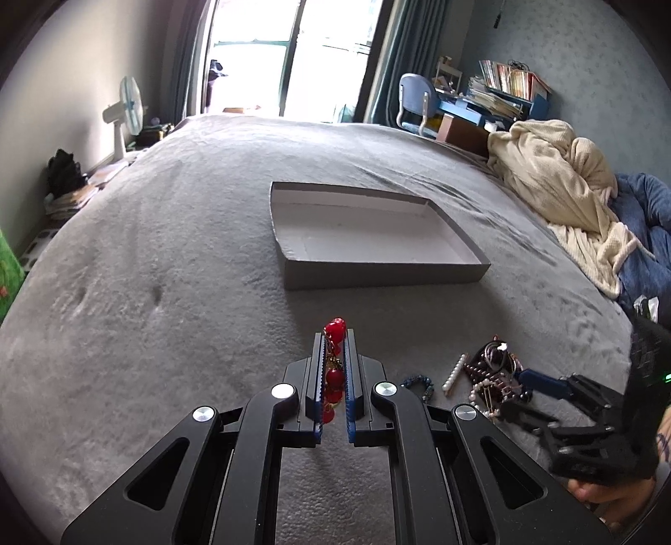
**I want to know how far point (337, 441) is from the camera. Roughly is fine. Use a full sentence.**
Along the camera's viewing axis, point (337, 441) is 15 cm out.

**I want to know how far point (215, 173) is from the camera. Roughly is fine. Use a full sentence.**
Along the camera's viewing axis, point (215, 173) is 42 cm out.

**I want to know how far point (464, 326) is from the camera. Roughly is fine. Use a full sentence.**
Along the camera's viewing axis, point (464, 326) is 27 cm out.

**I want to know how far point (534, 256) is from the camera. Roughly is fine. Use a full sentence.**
Along the camera's viewing axis, point (534, 256) is 50 cm out.

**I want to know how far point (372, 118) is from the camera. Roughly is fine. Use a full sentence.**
Along the camera's viewing axis, point (372, 118) is 212 cm out.

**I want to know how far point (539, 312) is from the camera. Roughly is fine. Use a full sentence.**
Along the camera's viewing axis, point (539, 312) is 33 cm out.

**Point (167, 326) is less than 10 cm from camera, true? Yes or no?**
No

